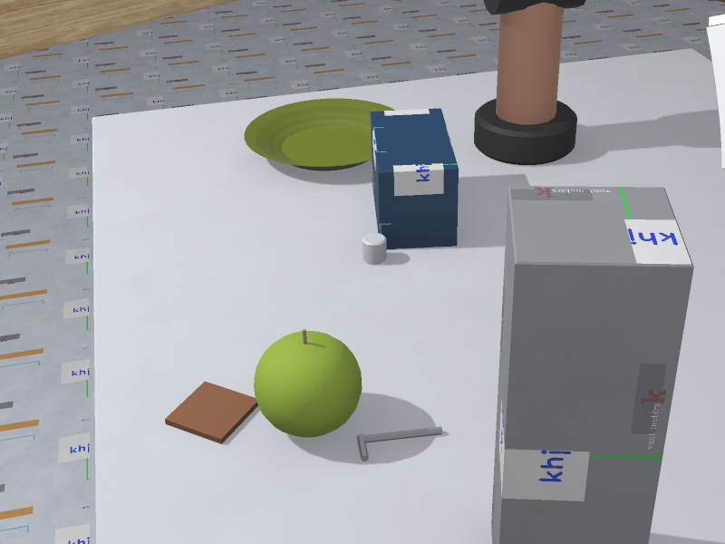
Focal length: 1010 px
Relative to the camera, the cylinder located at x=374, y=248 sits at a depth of 82.5 centimetres.
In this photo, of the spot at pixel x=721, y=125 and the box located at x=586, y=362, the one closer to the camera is the box located at x=586, y=362.
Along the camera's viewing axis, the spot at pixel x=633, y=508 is 47.7 centimetres out.
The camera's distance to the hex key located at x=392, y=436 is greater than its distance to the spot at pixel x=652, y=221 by 21.0 centimetres.
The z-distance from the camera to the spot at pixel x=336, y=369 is 62.4 centimetres.
